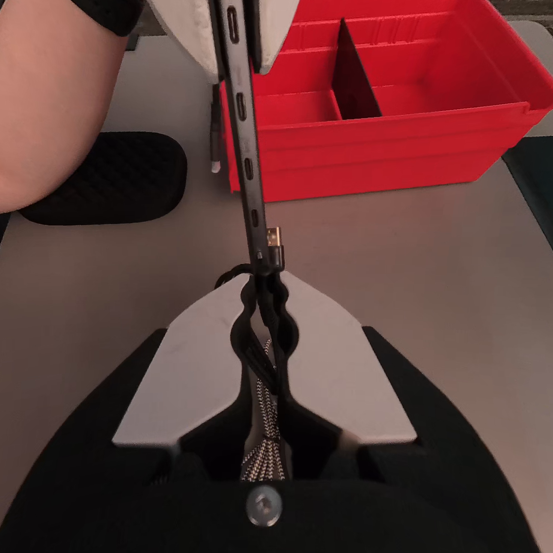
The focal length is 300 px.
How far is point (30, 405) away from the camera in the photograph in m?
0.24

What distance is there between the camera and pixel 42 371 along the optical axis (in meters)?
0.25

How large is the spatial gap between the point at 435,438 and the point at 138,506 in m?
0.06

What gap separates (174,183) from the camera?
33.8cm

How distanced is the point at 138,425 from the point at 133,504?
0.062ft

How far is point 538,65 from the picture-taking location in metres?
0.30

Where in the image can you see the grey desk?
(415, 285)

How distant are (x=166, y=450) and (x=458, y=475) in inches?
2.29

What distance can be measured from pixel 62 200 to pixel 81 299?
0.11 metres

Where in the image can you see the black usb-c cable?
(269, 313)

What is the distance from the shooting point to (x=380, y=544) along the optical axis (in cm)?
4.3

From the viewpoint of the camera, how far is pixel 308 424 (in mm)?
67

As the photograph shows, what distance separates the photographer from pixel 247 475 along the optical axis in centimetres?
22.1

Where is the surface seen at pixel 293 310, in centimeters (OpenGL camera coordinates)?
(0.6, -1.2, -10.3)

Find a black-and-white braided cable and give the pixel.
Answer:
(265, 437)

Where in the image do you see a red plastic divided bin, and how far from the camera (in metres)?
(396, 145), 0.291 metres

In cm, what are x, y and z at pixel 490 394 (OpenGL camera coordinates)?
(18.0, -10.1, -25.4)

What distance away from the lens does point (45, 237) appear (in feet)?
1.05

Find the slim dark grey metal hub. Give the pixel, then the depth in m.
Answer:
[247,153], 0.112 m
